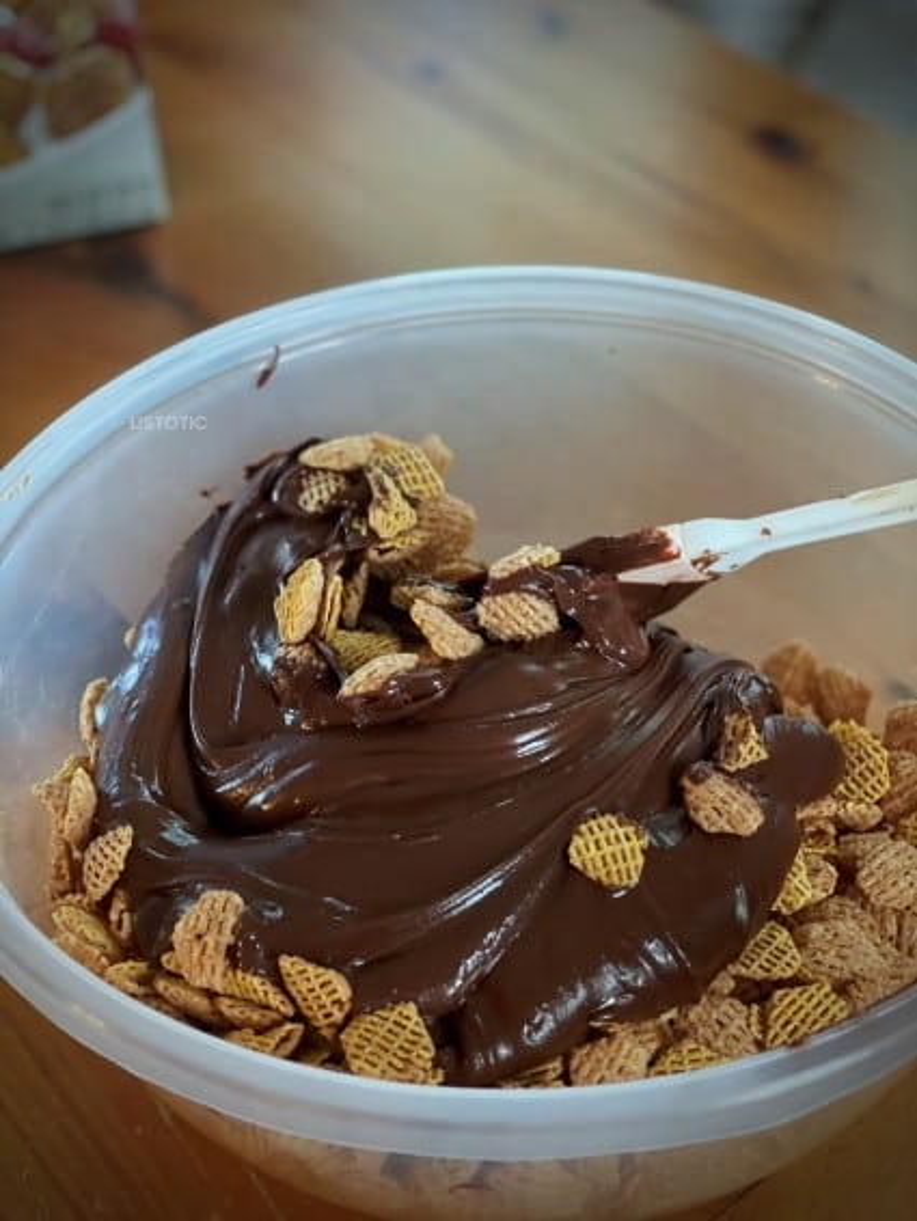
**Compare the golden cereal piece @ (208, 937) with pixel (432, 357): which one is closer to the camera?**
The golden cereal piece @ (208, 937), I think.

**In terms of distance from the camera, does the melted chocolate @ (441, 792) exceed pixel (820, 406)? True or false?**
False

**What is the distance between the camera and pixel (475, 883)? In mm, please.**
It's about 558 mm away.

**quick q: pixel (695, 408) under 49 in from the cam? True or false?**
True

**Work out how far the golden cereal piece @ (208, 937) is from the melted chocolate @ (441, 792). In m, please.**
Estimated: 0.073 m.

